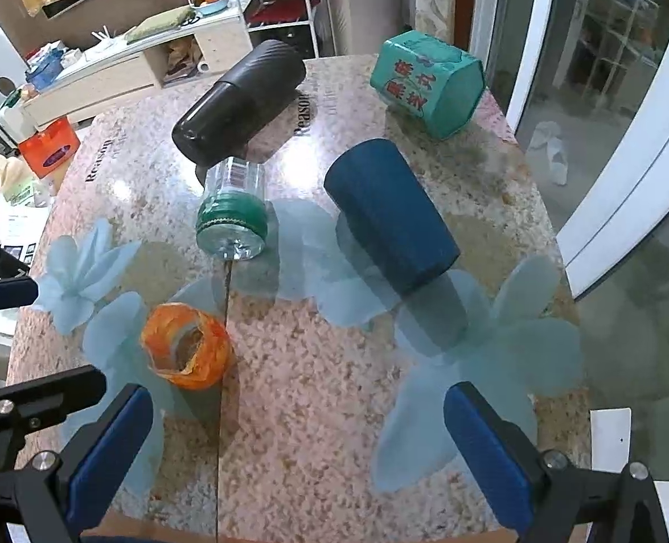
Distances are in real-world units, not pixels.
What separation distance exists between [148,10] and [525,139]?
81.27 inches

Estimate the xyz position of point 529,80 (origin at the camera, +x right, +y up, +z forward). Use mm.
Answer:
(606, 578, 825)

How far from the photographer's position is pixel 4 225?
714mm

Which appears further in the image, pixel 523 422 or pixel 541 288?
pixel 541 288

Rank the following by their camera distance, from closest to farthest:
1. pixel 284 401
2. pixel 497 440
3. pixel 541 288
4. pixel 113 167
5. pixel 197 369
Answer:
pixel 497 440, pixel 197 369, pixel 284 401, pixel 541 288, pixel 113 167

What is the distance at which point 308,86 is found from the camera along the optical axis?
0.44 meters

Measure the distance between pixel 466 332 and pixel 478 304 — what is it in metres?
0.03

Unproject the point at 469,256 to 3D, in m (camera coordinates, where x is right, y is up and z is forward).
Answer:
(0.125, 0.015, 0.308)

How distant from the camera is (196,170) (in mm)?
385

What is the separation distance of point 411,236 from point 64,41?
8.632ft

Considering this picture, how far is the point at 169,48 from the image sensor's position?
5.176ft

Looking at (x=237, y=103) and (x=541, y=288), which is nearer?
(x=541, y=288)

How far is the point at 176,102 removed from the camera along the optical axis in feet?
1.51

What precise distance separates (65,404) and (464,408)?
5.52 inches

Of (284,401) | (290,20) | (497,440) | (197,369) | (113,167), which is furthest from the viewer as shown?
(290,20)

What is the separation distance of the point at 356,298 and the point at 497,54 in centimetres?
159.1

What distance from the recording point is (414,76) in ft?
1.02

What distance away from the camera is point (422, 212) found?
0.857ft

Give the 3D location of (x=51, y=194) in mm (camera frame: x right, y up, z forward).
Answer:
(-811, 237, 751)

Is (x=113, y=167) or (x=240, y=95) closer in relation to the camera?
(x=240, y=95)

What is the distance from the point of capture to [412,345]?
0.913 feet

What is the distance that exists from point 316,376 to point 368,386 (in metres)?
0.04

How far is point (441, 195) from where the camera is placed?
33.9 centimetres
